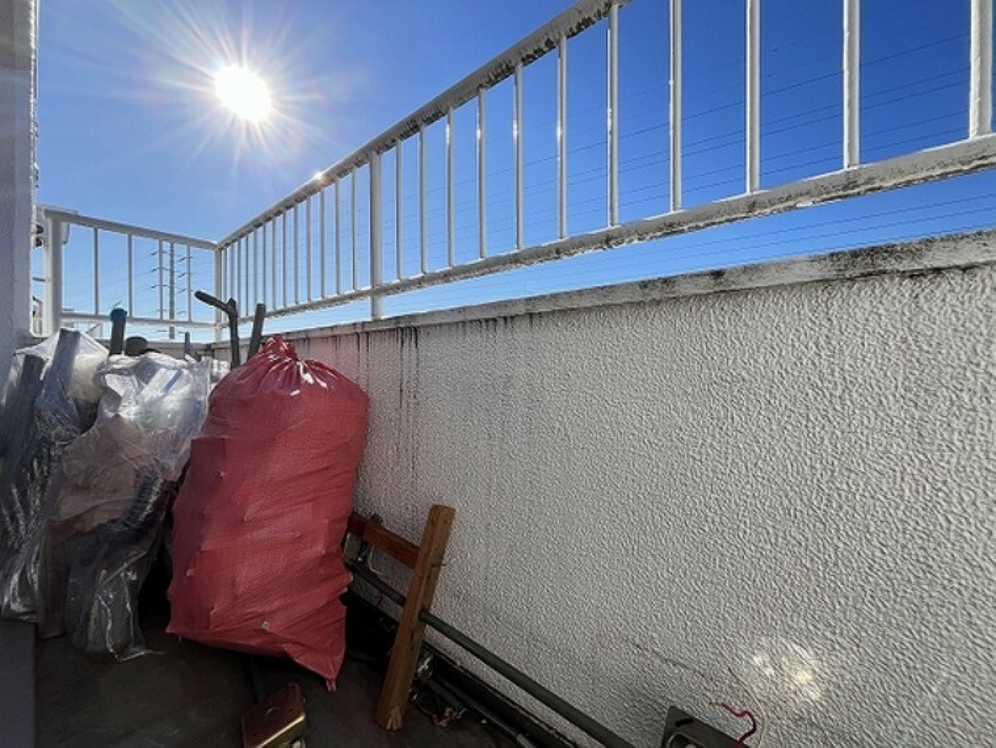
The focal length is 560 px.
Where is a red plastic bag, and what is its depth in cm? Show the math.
Location: (270, 511)
Edge pixels: (255, 650), (289, 345)
Apparent size = sqrt((289 - 255)^2 + (650 - 345)^2) = 307 px
Actual size: about 70.9 cm
Depth = focal length * actual size / apparent size = 560 * 70.9 / 307 = 129.3 cm
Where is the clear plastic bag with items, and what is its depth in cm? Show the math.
Location: (121, 498)
Edge pixels: (79, 644), (160, 356)
Apparent size = sqrt((160 - 79)^2 + (644 - 356)^2) = 299 px
Actual size: about 80.8 cm
Depth = focal length * actual size / apparent size = 560 * 80.8 / 299 = 151.3 cm
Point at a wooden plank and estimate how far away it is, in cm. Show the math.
Location: (412, 620)
Edge pixels: (386, 727), (444, 507)
Apparent size = sqrt((444 - 386)^2 + (727 - 507)^2) = 228 px
Actual size: about 50.8 cm
Depth = focal length * actual size / apparent size = 560 * 50.8 / 228 = 124.8 cm
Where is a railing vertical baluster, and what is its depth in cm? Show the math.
Location: (562, 137)
Edge pixels: (559, 236), (562, 37)
Apparent size = sqrt((562 - 559)^2 + (236 - 37)^2) = 199 px
Actual size: about 41.4 cm
Depth = focal length * actual size / apparent size = 560 * 41.4 / 199 = 116.5 cm
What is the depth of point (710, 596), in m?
0.894
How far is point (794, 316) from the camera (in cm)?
82.6
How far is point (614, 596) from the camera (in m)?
1.008
